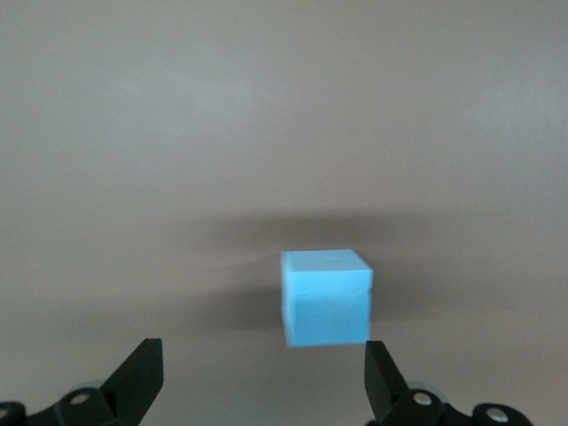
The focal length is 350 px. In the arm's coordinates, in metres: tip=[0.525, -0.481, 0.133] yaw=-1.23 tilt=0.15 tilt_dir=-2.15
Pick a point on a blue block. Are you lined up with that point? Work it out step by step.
Blue block: at (326, 283)
Spot straight below the gripper: (260, 251)
Offset right in the picture ≈ 0.041 m
Offset up in the picture ≈ 0.006 m, after correcting for the viewing angle (in raw pixels, the point is below the landing spot)
Picture right, in the arm's axes = (cos(yaw), sin(yaw)) = (cos(-1.23), sin(-1.23)) = (0.334, -0.942)
Picture up, in the arm's axes = (-sin(yaw), cos(yaw)) = (0.942, 0.334)
Move = offset right × picture right + offset up × picture up = 0.041 × (0.334, -0.942) + 0.006 × (0.942, 0.334) = (0.019, -0.037) m
Goal = tip + move = (0.525, -0.481) + (0.019, -0.037) = (0.544, -0.518) m
Length of the move = √(0.019² + (-0.037)²) = 0.042 m
Lined up (within 0.02 m)? 0.042 ≥ 0.02, so no
